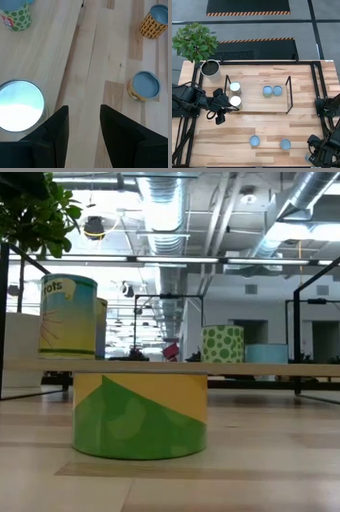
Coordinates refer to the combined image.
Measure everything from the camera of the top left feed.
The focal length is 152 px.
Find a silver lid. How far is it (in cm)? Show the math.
Position in the image: (17, 105)
Edge pixels: (17, 79), (17, 132)
Size in pixels = 132 - 79 = 53 px
Actual size ≈ 6.5 cm
Depth = focal length · actual size / size in pixels = 152 · 6.5 / 53 = 18.6 cm
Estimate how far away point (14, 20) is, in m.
0.305
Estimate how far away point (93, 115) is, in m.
0.331
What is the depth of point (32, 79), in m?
0.301
